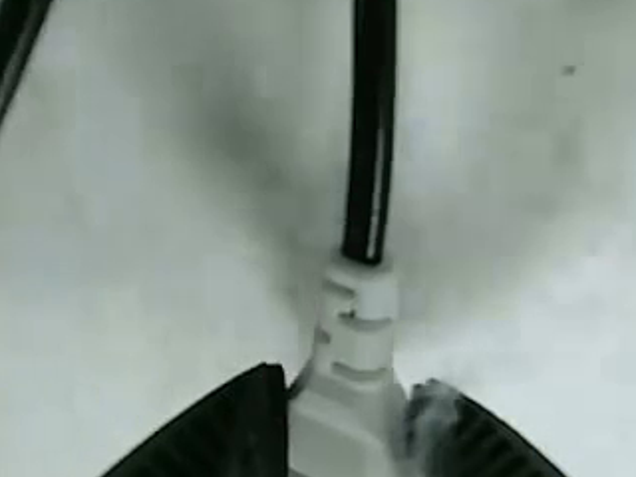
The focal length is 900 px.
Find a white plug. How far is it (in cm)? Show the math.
Position in the image: (346, 416)
Edge pixels: (289, 418), (402, 418)
Size in the image = 402 - 289 = 113 px
Actual size ≈ 1.6 cm
Depth = focal length × actual size / size in the image = 900 × 1.6 / 113 = 12.7 cm
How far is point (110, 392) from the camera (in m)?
0.162
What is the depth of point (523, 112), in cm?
11.6
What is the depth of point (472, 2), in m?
0.109
